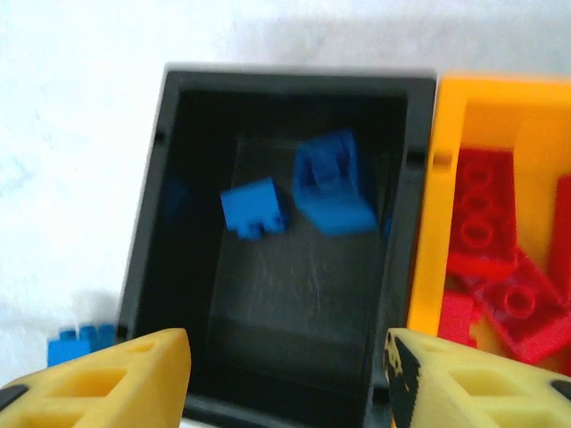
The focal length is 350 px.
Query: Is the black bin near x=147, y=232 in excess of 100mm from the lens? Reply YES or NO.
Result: YES
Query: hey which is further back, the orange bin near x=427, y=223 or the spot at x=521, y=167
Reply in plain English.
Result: The spot at x=521, y=167 is further.
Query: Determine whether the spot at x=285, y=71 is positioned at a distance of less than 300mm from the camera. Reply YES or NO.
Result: YES
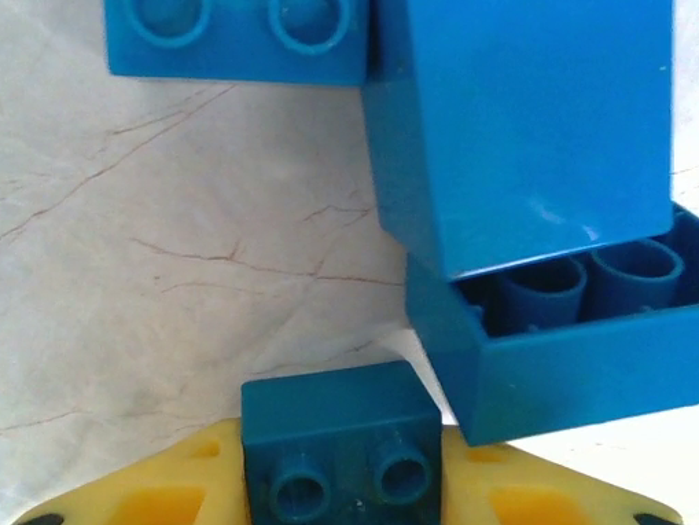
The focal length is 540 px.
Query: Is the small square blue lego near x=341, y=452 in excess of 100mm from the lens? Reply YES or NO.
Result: NO
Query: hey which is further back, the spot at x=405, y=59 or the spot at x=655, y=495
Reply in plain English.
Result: The spot at x=655, y=495 is further.
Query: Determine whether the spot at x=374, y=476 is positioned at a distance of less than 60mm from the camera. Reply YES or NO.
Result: NO
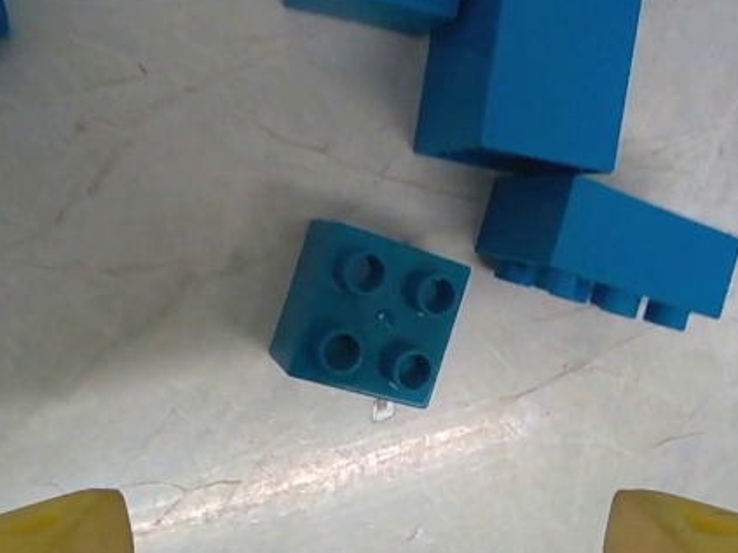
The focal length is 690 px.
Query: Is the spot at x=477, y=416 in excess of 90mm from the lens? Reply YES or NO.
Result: YES
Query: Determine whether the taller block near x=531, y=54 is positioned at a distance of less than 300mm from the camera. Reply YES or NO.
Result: YES
